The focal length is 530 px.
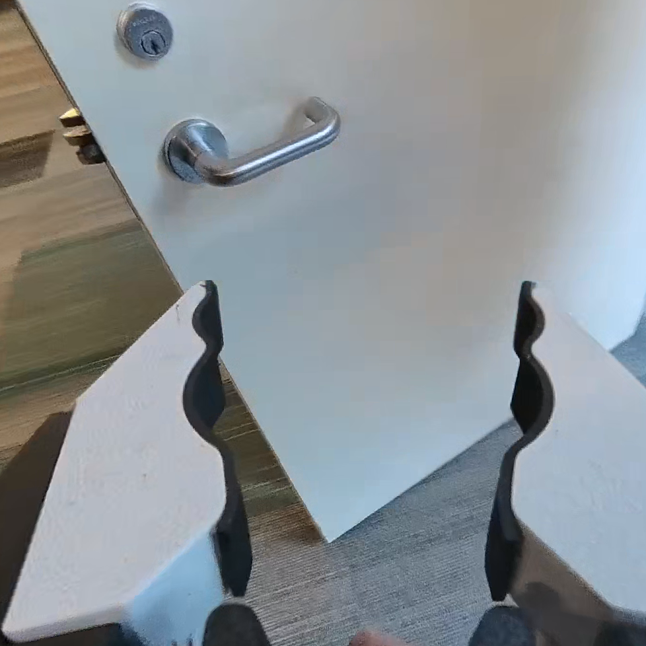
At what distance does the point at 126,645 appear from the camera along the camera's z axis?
0.063m

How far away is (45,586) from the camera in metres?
0.065

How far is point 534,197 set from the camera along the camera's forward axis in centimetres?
75.4

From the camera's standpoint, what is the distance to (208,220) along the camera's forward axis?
0.519 metres

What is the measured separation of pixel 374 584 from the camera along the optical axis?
1054mm

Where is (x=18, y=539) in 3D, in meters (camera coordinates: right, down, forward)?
(-0.038, 0.028, 0.071)

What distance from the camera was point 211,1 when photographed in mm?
415

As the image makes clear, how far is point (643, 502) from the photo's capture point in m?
0.069

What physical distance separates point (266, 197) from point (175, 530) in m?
0.489

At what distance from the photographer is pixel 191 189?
1.631ft

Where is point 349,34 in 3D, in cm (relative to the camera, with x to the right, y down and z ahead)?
(2.6, -25.7, 47.6)

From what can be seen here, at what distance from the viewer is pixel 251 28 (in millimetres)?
437

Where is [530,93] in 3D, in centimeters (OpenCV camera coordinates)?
(25.5, -27.9, 62.8)
